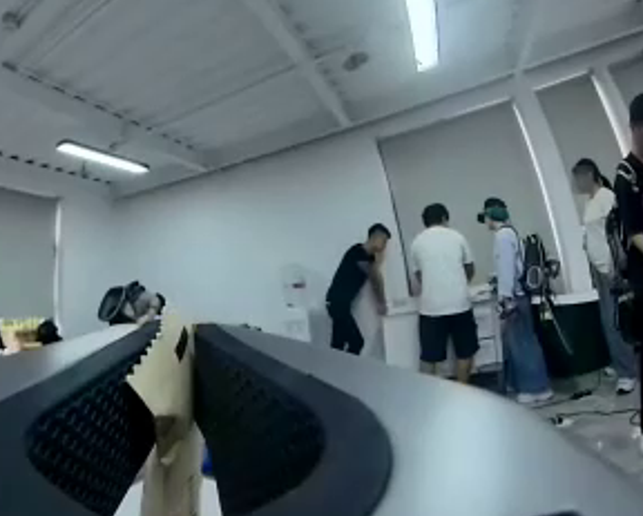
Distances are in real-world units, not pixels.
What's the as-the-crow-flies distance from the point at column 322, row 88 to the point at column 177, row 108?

approximately 142 cm

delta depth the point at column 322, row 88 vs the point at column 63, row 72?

approximately 102 cm

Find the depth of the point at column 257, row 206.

approximately 407 cm

